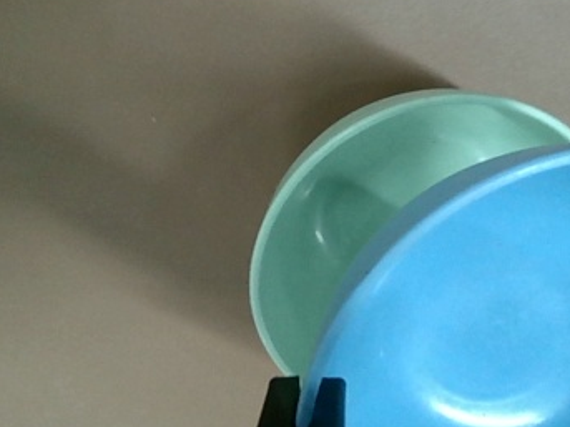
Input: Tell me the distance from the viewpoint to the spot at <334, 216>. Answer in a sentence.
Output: From the lens, the spot at <334, 216> is about 25.7 cm away.
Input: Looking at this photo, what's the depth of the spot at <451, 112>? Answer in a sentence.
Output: From the lens, the spot at <451, 112> is about 23.8 cm away.
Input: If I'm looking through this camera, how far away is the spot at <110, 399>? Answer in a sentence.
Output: From where the picture was taken, the spot at <110, 399> is about 30.4 cm away.
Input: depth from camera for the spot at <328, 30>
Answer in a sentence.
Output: The estimated depth of the spot at <328, 30> from the camera is 23.6 cm.
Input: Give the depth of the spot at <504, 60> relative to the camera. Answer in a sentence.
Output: The scene depth at the spot at <504, 60> is 24.6 cm.
